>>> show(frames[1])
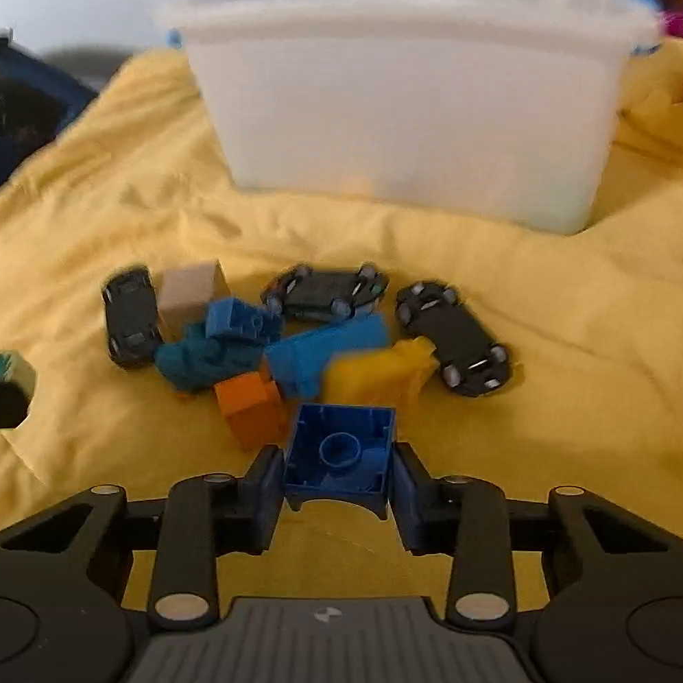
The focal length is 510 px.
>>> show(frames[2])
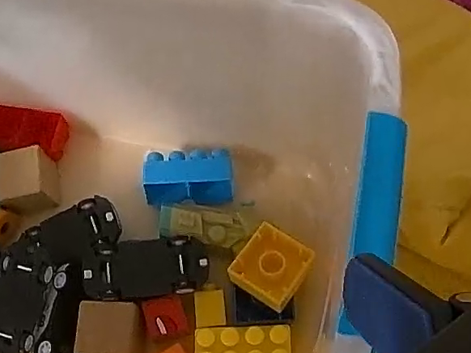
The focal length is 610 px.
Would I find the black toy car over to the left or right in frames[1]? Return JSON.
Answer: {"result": "right"}
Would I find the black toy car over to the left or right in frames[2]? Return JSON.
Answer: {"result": "left"}
